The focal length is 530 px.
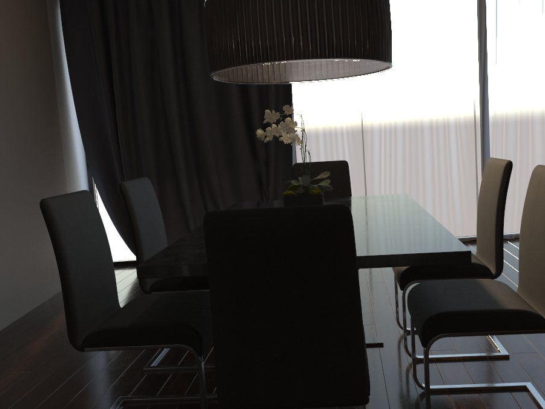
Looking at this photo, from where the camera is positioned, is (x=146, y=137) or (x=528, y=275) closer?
(x=528, y=275)

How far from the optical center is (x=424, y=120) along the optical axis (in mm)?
5009

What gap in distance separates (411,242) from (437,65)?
3.66m

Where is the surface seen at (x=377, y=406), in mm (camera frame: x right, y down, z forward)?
(437, 842, 2209)

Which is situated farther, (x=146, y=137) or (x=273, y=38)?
(x=146, y=137)

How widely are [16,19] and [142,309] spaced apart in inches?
115

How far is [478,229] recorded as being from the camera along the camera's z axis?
280 cm

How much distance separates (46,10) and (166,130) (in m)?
1.35

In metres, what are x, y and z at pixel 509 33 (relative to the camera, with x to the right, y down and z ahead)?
(2.26, -1.63, 4.89)

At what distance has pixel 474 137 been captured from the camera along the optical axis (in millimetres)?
4992

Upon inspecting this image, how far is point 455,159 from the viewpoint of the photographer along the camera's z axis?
5009 mm

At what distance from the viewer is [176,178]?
4915mm

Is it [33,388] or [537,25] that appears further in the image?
[537,25]

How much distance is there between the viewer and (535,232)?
6.46 feet

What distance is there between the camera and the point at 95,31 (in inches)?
188

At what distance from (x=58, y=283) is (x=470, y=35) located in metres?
4.26

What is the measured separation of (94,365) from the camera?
293 cm

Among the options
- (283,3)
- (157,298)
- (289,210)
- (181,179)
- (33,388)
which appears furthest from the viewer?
(181,179)

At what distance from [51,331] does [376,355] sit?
6.92ft

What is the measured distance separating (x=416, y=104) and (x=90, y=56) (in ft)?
9.93

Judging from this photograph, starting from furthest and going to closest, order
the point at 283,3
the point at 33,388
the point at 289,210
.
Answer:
the point at 33,388
the point at 283,3
the point at 289,210

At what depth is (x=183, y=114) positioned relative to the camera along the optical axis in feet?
16.2

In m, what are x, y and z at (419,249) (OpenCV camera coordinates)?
(0.46, 0.14, 1.65)
